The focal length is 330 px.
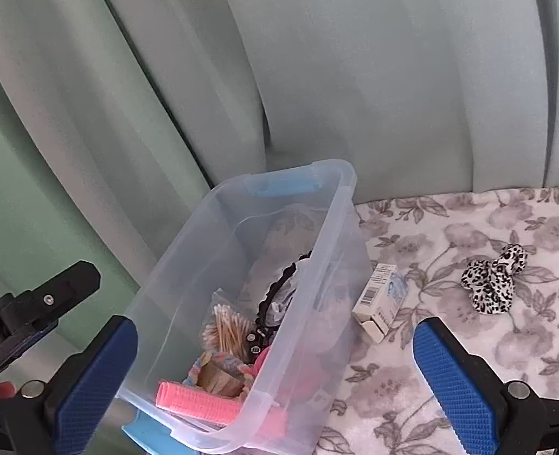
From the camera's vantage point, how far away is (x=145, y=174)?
0.401 m

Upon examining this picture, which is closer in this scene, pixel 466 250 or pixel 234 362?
pixel 234 362

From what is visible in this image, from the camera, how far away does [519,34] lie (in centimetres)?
22.1

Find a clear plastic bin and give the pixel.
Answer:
[337,185]

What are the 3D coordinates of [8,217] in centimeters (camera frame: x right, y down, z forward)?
(-34.3, -1.0, 32.0)

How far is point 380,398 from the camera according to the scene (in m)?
0.303

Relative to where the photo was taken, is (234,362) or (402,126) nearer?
(234,362)

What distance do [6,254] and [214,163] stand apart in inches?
12.79

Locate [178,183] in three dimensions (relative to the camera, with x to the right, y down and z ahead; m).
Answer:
(-0.138, -0.059, 0.437)

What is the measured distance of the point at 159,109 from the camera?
39.4cm

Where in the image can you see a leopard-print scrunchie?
[494,280]

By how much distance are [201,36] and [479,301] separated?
45.4 cm

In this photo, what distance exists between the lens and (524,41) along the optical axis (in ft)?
0.733

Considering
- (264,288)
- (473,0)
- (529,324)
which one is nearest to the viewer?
(473,0)

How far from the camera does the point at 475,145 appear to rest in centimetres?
35.2

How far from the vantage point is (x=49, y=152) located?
29.3 cm

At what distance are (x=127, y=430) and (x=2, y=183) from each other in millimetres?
321

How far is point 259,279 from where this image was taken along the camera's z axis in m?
0.517

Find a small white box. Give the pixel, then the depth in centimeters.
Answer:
(378, 299), 34.3 centimeters

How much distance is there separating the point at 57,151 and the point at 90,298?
0.755 ft
